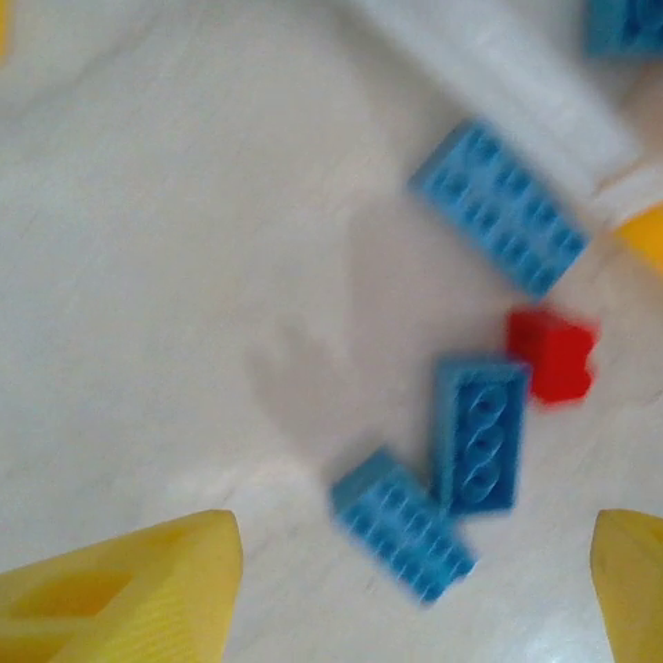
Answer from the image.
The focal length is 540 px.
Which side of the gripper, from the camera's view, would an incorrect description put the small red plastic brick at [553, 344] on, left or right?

Left.

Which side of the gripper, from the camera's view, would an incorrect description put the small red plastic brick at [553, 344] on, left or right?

Left.

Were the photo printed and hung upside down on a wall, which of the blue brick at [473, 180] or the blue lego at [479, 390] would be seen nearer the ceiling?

The blue lego.

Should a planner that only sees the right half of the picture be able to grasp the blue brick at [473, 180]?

Yes.

